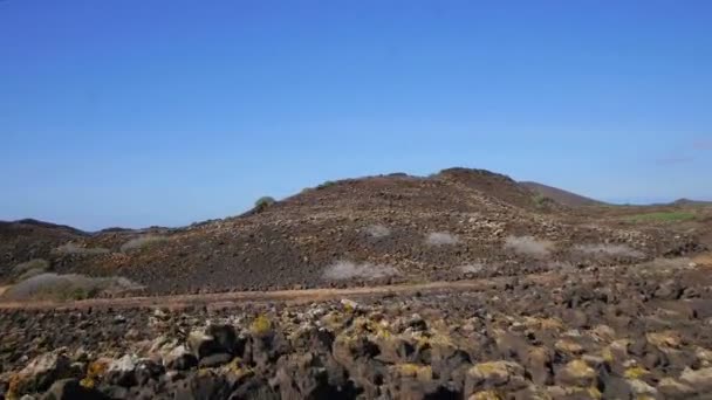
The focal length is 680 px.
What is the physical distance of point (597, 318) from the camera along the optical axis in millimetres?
11172

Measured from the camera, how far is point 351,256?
22.2 metres

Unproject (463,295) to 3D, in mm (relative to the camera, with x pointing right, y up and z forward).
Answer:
(2561, -2281, 16219)

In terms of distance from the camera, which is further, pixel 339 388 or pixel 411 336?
pixel 411 336

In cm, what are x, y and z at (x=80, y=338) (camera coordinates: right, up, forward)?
(-459, -231, 1130)

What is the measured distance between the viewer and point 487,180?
141ft

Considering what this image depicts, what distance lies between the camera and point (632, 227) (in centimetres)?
2972

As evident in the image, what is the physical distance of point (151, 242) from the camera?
83.8 ft

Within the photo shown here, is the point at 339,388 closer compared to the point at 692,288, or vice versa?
the point at 339,388

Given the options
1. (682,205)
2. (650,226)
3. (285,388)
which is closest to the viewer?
(285,388)

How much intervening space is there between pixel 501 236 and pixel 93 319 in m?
15.4

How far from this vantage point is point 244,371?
6.30m

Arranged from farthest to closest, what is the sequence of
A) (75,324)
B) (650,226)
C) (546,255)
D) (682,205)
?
1. (682,205)
2. (650,226)
3. (546,255)
4. (75,324)

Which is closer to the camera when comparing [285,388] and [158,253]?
[285,388]

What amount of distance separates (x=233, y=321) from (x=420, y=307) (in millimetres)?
3601

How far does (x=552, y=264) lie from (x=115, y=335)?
47.3ft

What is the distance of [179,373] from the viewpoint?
6328 mm

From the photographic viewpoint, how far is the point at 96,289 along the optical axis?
20078 mm

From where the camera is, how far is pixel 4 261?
88.4ft

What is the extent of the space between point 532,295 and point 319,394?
9194 mm

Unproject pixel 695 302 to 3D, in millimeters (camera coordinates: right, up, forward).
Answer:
(6355, -1921, 12719)

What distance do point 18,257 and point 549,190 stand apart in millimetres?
49155

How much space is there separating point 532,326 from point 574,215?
28866 mm
